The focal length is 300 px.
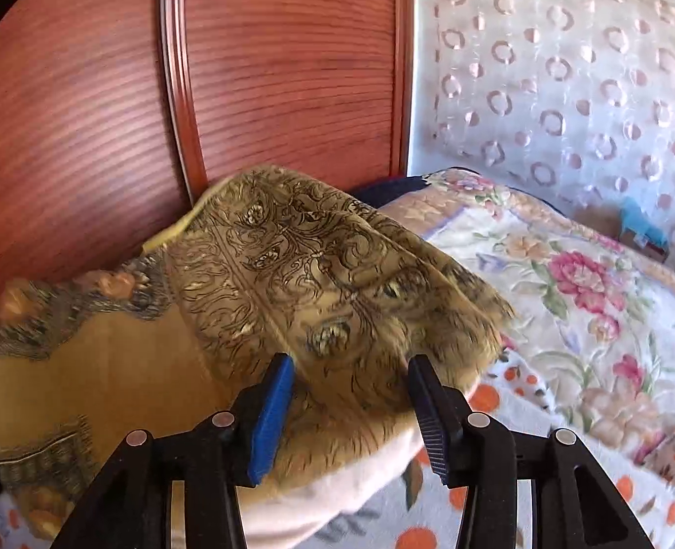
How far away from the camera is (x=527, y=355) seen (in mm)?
478

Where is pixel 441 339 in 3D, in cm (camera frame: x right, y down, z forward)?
(4.8, 3.0, 13.4)

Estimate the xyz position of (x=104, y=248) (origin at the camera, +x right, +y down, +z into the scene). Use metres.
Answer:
(-0.461, -0.055, 0.474)

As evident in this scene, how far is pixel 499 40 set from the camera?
1.12 m

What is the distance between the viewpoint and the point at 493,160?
1561mm

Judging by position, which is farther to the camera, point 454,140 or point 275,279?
point 454,140

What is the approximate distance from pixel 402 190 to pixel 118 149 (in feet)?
2.50

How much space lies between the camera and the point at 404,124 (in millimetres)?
960

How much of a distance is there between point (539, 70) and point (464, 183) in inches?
37.65

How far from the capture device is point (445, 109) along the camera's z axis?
1.61 m

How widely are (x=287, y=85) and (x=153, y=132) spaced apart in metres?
0.31

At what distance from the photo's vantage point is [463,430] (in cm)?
7.1

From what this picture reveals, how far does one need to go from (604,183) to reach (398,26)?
1318 mm

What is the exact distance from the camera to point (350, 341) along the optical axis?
0.460 ft

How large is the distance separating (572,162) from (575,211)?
0.28 m

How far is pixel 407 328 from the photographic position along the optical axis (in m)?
0.14

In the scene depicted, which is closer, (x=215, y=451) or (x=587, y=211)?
(x=215, y=451)

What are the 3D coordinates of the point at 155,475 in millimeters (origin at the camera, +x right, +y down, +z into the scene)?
(-47, 49, 54)

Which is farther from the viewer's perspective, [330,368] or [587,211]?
[587,211]

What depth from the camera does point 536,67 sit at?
3.512 ft

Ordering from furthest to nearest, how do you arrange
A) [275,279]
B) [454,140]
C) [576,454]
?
[454,140] > [275,279] > [576,454]

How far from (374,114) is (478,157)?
1099 mm

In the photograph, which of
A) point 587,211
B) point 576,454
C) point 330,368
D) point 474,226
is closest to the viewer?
point 576,454
